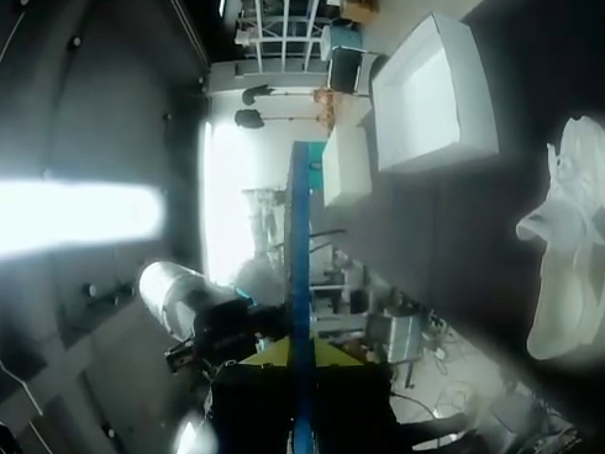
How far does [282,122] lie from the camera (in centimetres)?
440.3

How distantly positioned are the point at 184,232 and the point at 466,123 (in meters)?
4.775

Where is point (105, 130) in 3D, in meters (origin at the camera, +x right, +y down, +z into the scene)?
(-2.344, -1.198, 2.300)

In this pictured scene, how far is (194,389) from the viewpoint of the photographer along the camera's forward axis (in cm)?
428.8

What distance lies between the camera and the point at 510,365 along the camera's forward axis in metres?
0.300

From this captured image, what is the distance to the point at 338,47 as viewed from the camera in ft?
4.195

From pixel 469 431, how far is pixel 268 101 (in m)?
5.200

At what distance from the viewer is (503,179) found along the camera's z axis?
0.354 m

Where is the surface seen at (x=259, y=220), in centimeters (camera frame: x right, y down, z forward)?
(-28.2, -4.6, 171.3)

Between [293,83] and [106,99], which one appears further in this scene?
[293,83]

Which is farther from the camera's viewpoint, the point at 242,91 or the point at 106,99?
the point at 242,91

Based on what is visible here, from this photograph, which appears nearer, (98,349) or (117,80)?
(98,349)

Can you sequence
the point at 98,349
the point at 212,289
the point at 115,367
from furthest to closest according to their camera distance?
the point at 115,367, the point at 98,349, the point at 212,289

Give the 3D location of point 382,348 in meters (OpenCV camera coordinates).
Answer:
(0.680, 1.029, 1.975)

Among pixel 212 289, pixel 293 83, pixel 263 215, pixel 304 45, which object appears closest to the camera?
pixel 212 289

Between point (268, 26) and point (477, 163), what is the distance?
4.103 m

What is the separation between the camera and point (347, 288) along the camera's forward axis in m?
3.261

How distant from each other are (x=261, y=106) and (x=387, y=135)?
433.0cm

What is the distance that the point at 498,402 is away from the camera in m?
0.706

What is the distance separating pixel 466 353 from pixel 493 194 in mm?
1460

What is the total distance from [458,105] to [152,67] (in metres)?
4.363

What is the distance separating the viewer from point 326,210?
2124mm

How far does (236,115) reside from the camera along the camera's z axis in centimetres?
424.3
